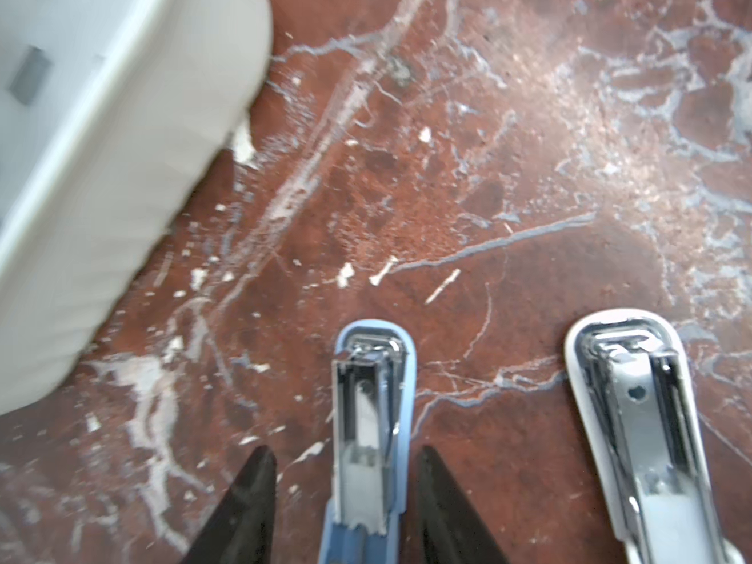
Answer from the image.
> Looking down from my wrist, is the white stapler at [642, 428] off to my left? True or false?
False
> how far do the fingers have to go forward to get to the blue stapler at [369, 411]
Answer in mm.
26 mm
